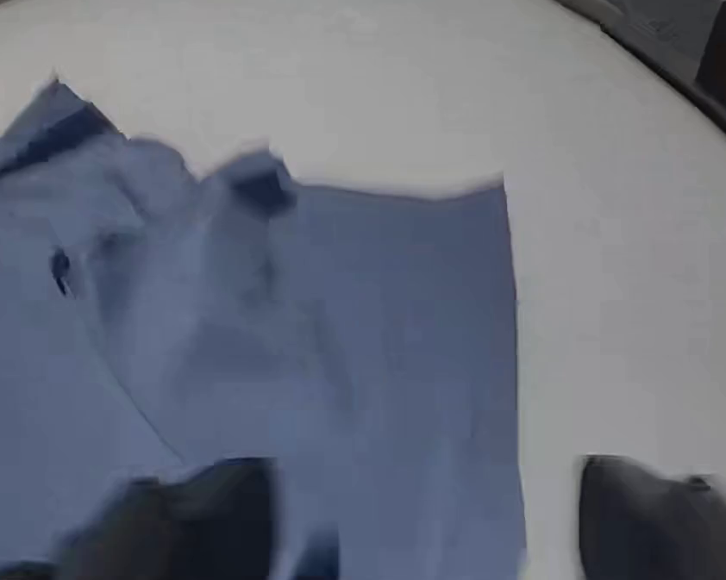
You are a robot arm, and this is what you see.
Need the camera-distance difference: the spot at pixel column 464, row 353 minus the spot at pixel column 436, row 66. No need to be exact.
-22 cm
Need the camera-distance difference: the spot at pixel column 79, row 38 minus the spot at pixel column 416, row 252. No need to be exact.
34 cm
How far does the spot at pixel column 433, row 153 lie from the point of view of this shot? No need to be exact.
31 cm
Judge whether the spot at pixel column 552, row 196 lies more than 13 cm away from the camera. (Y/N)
Y
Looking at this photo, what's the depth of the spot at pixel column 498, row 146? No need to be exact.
31 cm
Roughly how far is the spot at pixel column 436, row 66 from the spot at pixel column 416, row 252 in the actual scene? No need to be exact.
26 cm
